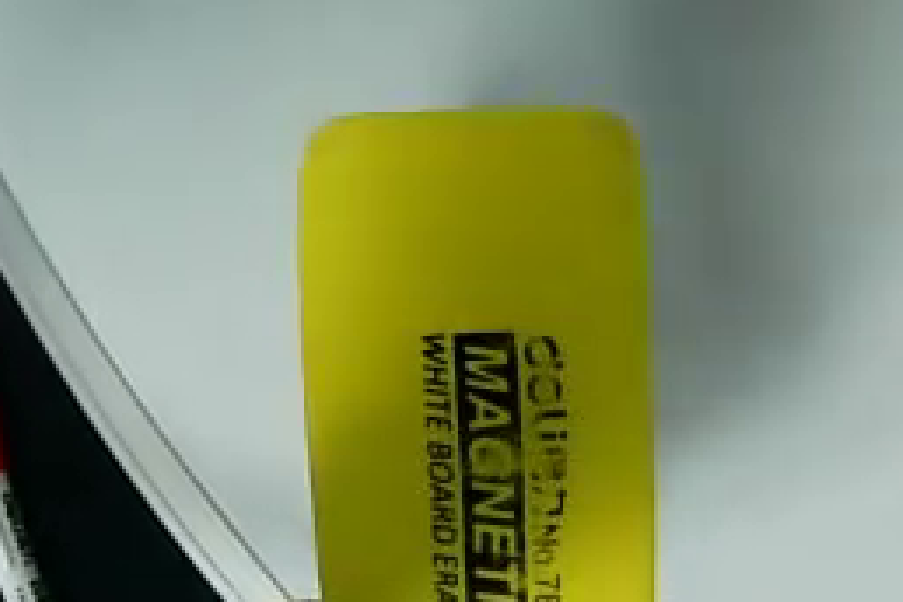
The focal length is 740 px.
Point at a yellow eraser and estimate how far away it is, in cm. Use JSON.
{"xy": [477, 271], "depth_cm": 9.4}
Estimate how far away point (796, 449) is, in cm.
18.7
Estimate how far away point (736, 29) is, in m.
0.193
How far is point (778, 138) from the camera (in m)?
0.191
